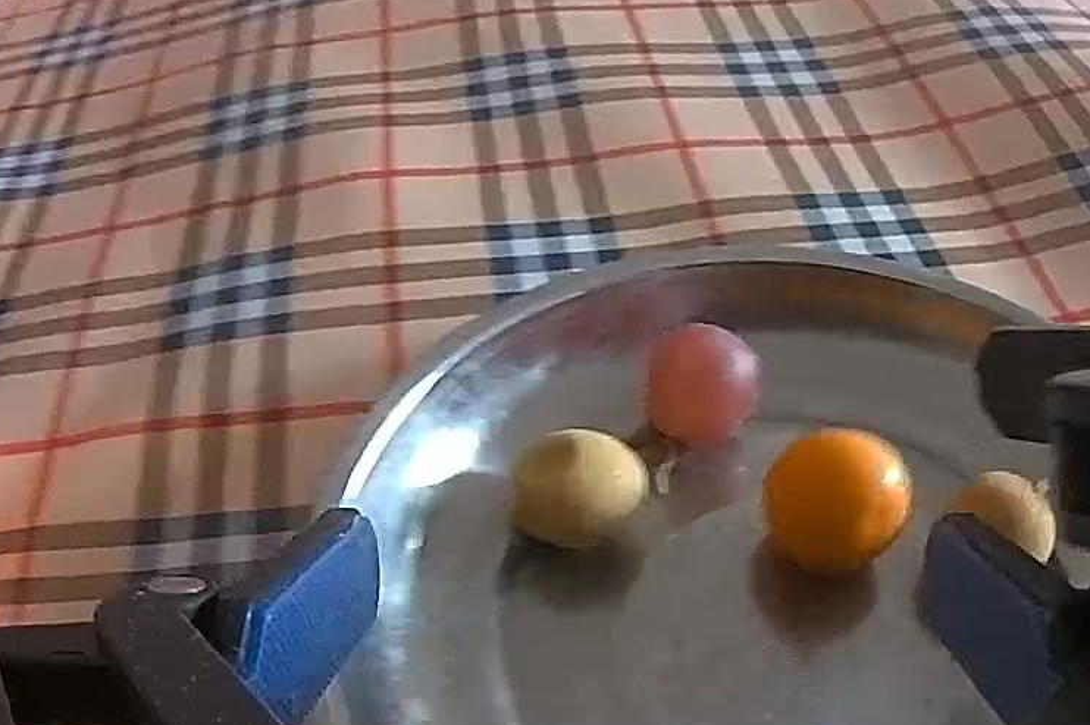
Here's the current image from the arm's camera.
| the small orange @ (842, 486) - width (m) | 0.035 |
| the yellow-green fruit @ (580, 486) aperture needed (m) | 0.030 |
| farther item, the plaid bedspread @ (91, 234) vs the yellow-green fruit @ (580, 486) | plaid bedspread |
